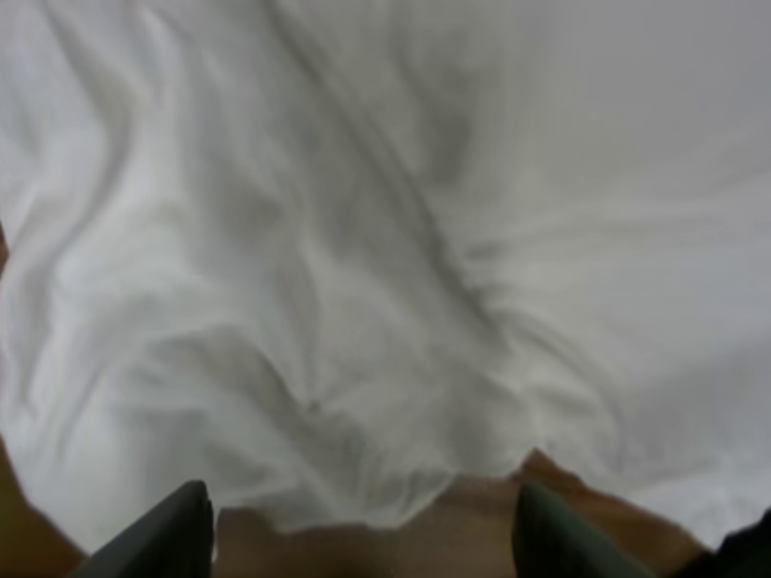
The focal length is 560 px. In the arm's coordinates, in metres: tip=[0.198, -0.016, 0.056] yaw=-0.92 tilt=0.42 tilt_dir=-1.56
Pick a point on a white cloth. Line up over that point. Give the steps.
White cloth: pixel (429, 238)
Where the gripper would land: (274, 275)
Offset right in the picture ≈ 0.043 m
Offset up in the picture ≈ 0.002 m
Picture right, in the arm's axes = (cos(yaw), sin(yaw)) = (cos(-0.92), sin(-0.92)) = (0.606, -0.796)
Picture up, in the arm's axes = (-sin(yaw), cos(yaw)) = (0.796, 0.606)
Move = offset right × picture right + offset up × picture up = 0.043 × (0.606, -0.796) + 0.002 × (0.796, 0.606) = (0.028, -0.033) m
New position = tip + move = (0.198, -0.016) + (0.028, -0.033) = (0.226, -0.049) m
Length of the move = √(0.028² + (-0.033)²) = 0.043 m
Already lined up (within 0.02 m)? 0.043 ≥ 0.02, so no
